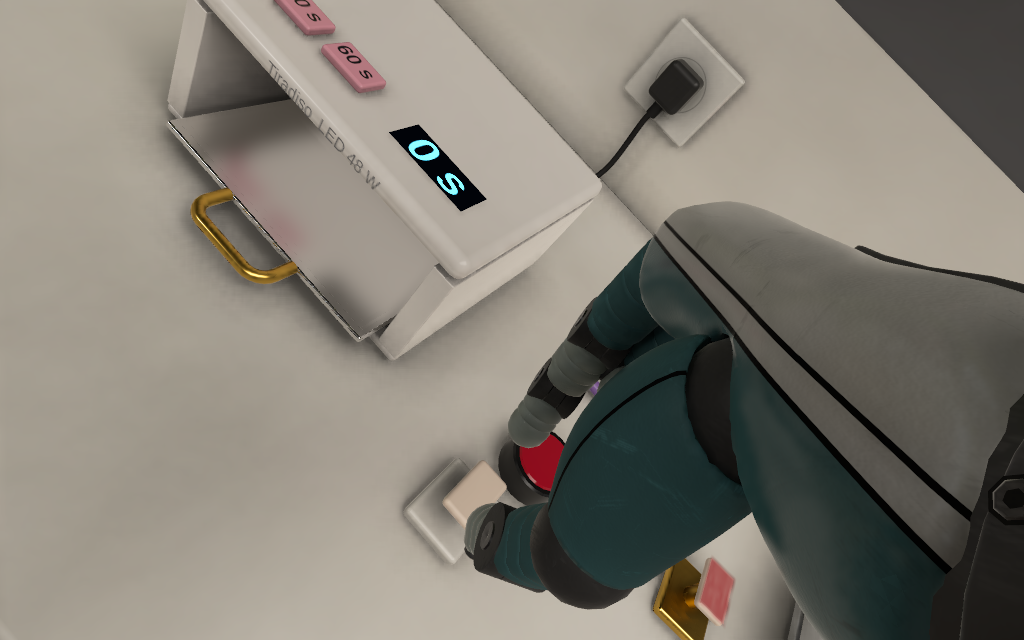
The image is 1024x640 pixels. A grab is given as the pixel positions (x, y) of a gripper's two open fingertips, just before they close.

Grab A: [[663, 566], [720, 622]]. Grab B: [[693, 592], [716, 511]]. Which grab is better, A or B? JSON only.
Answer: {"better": "A", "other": "finger_hits_object"}

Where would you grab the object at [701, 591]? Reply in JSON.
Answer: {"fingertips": [[662, 574], [717, 628]]}

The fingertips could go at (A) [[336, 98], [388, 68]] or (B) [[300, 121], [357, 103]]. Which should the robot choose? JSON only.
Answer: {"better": "A", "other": "misses"}

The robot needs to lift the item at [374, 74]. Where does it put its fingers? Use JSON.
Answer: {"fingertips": [[323, 74], [378, 66]]}

